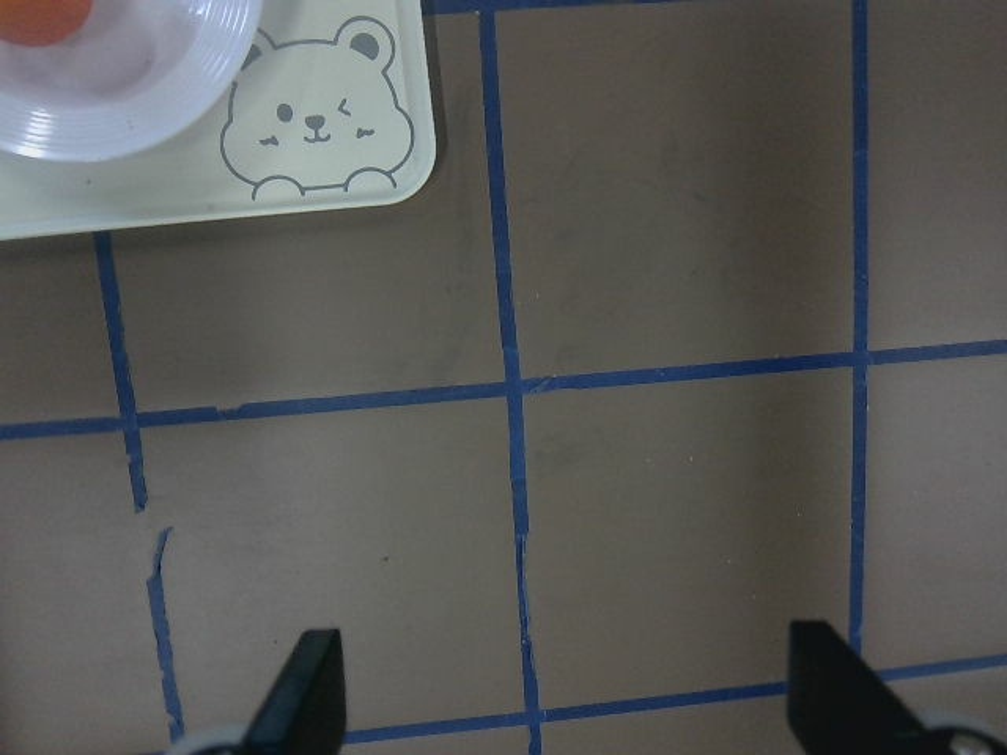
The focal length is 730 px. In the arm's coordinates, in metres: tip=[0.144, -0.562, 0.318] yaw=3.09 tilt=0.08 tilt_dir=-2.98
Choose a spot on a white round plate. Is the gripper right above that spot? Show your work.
White round plate: at (106, 93)
Where the gripper would land: (487, 419)
Offset right in the picture ≈ -0.221 m
Offset up in the picture ≈ 0.205 m
Picture right, in the arm's axes = (cos(yaw), sin(yaw)) = (cos(3.09), sin(3.09)) = (-0.999, 0.052)
Picture up, in the arm's axes = (-sin(yaw), cos(yaw)) = (-0.052, -0.999)
Move = offset right × picture right + offset up × picture up = -0.221 × (-0.999, 0.052) + 0.205 × (-0.052, -0.999) = (0.210, -0.216) m
New position = tip + move = (0.144, -0.562) + (0.210, -0.216) = (0.354, -0.778) m
Distance to move = √(0.210² + (-0.216)²) = 0.301 m
Lined up (within 0.02 m)? 0.301 ≥ 0.02, so no
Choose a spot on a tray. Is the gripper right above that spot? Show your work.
Tray: at (323, 121)
Where the gripper would land: (487, 419)
Offset right in the picture ≈ -0.096 m
Offset up in the picture ≈ 0.188 m
Picture right, in the arm's axes = (cos(yaw), sin(yaw)) = (cos(3.09), sin(3.09)) = (-0.999, 0.052)
Picture up, in the arm's axes = (-sin(yaw), cos(yaw)) = (-0.052, -0.999)
Move = offset right × picture right + offset up × picture up = -0.096 × (-0.999, 0.052) + 0.188 × (-0.052, -0.999) = (0.086, -0.193) m
New position = tip + move = (0.144, -0.562) + (0.086, -0.193) = (0.230, -0.755) m
Distance to move = √(0.086² + (-0.193)²) = 0.211 m
Lined up (within 0.02 m)? 0.211 ≥ 0.02, so no
